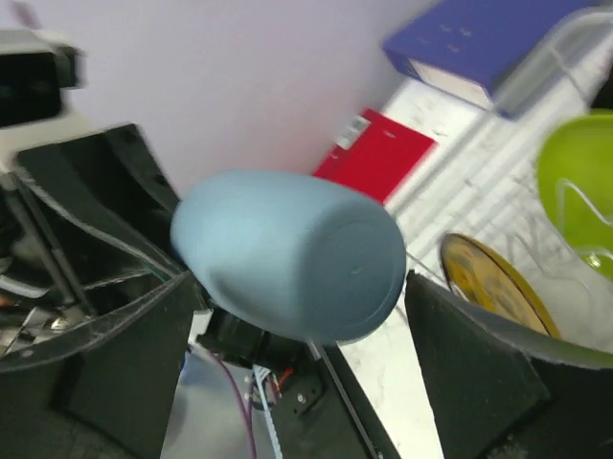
**Question:** More than 30 cm between the camera and pixel (x=73, y=218)?
**Answer:** no

**Question:** More than 20 cm between the camera and pixel (x=160, y=378)?
**Answer:** no

**Question:** More than 8 cm between the camera and pixel (x=27, y=47)?
**Answer:** yes

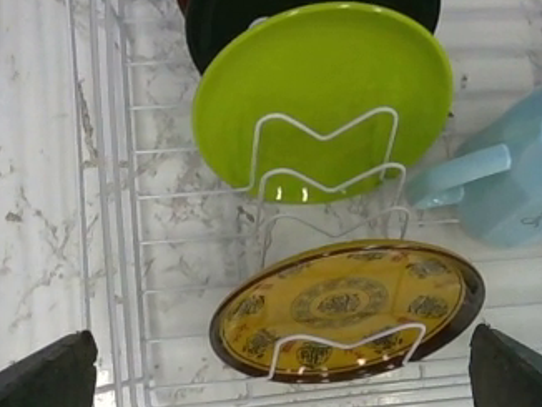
**Question:** More than 21 cm between the camera and pixel (x=155, y=113)?
**Answer:** yes

**Question:** More than 20 cm between the camera and pixel (x=522, y=314)?
**Answer:** yes

**Question:** More than 21 cm between the camera and pixel (x=471, y=289)?
**Answer:** yes

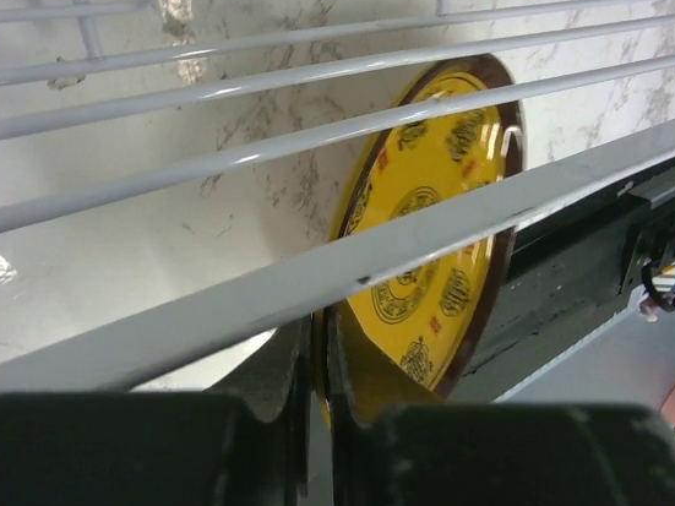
**Question:** More than 19 cm between the camera and pixel (x=670, y=71)?
**Answer:** yes

**Question:** More than 17 cm between the camera and pixel (x=561, y=43)?
**Answer:** yes

**Question:** More than 30 cm between the camera and pixel (x=408, y=22)?
**Answer:** no

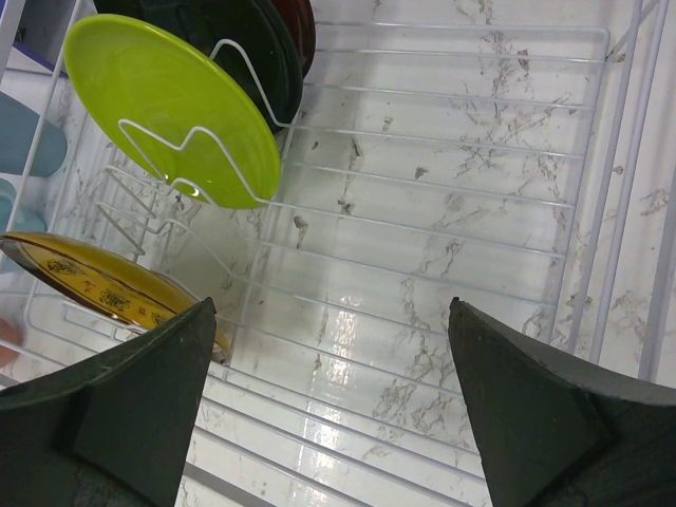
**Question:** More than 26 cm between the camera and pixel (x=31, y=330)?
**Answer:** yes

**Question:** More than 40 cm between the camera and pixel (x=273, y=270)?
**Answer:** no

**Question:** More than 6 cm between the camera and pixel (x=175, y=394)?
**Answer:** yes

